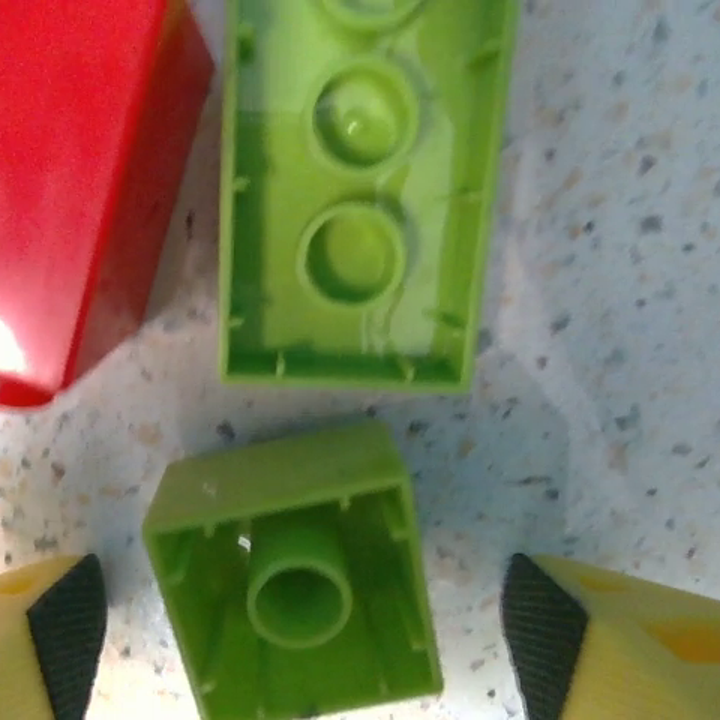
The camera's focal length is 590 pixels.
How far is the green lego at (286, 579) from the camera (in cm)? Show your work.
True size ≈ 3.1 cm
Opposite edges: (165, 604), (419, 553)
Size in the image = sqrt((419 - 165)^2 + (604 - 553)^2) = 259 px
Distance from the camera = focal length * true size / size in the image = 590 * 3.1 / 259 = 7.1 cm
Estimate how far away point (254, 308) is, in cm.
7.3
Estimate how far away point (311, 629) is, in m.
0.074
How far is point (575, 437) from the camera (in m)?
0.091
